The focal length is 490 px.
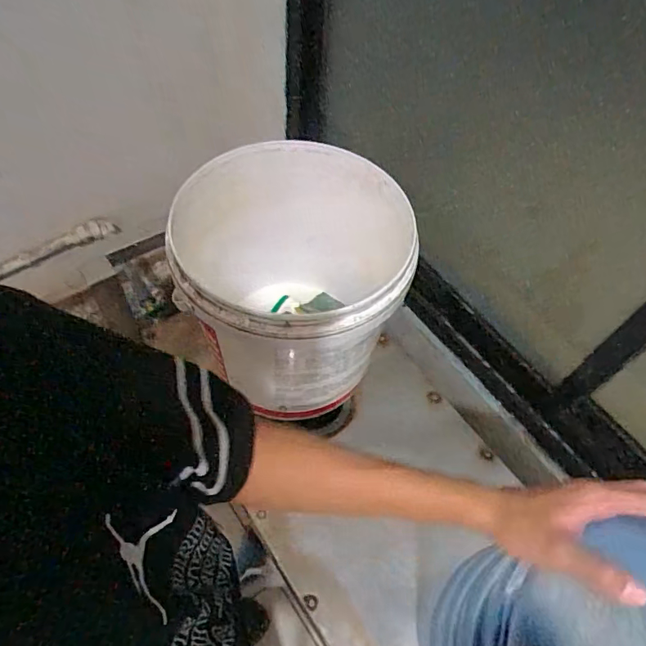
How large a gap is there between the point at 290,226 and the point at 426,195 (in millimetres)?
225

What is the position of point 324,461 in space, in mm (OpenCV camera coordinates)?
(1, 117, 418)

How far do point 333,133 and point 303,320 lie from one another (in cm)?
55.7

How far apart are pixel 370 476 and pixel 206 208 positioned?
1.863 ft

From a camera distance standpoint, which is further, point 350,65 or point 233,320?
point 350,65

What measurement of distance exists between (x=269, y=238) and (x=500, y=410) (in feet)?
1.651

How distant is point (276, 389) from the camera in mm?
680

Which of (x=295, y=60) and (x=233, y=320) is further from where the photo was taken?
(x=295, y=60)

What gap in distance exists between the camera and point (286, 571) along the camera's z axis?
680mm

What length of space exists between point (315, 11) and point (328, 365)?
0.466 metres

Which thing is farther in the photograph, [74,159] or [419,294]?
[74,159]

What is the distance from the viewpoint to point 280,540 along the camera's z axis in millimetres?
696

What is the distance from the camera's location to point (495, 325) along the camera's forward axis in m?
0.810

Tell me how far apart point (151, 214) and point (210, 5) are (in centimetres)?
47.5

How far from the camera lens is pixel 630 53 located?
389mm

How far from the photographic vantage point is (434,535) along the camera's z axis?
0.690 metres

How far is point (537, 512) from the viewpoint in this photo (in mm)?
365

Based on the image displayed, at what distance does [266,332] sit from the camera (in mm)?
541

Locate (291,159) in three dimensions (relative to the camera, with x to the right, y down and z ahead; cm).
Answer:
(-4.5, -23.3, 70.7)

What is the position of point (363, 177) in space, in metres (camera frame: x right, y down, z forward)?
(0.057, -0.203, 0.691)

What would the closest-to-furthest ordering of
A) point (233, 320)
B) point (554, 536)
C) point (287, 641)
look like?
point (554, 536), point (233, 320), point (287, 641)

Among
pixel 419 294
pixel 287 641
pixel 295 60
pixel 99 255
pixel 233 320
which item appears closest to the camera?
pixel 233 320

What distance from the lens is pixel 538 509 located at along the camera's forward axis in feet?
1.202
